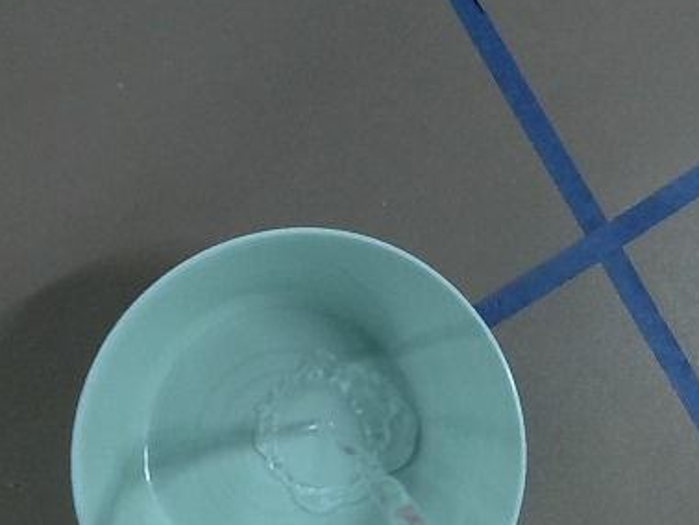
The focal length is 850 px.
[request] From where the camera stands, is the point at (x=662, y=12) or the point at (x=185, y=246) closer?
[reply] the point at (x=185, y=246)
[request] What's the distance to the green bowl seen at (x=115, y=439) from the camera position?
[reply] roughly 234 mm
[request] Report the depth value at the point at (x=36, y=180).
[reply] roughly 263 mm
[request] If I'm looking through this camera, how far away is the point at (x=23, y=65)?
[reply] roughly 268 mm
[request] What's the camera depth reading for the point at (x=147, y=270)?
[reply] roughly 266 mm
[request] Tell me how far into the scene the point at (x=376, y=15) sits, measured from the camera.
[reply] roughly 294 mm
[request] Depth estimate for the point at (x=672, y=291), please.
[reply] roughly 301 mm
